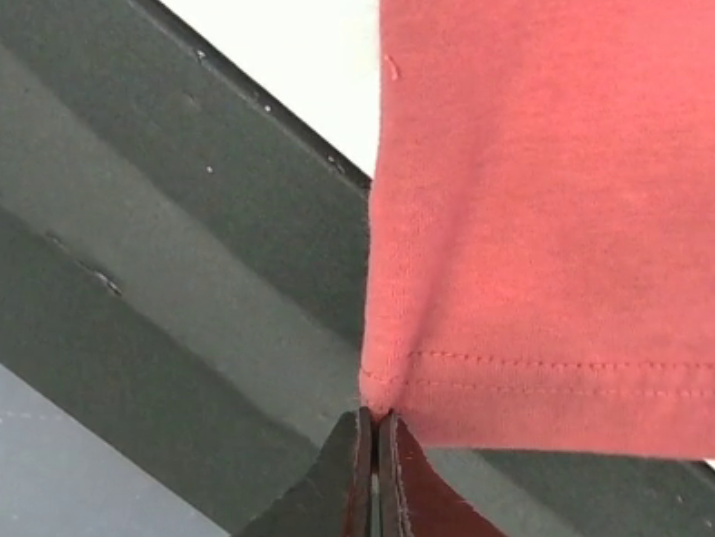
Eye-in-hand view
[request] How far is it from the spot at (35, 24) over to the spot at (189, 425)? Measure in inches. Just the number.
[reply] 3.9
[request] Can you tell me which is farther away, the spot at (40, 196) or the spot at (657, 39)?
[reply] spot at (40, 196)
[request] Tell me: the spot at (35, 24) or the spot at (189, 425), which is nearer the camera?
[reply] spot at (35, 24)
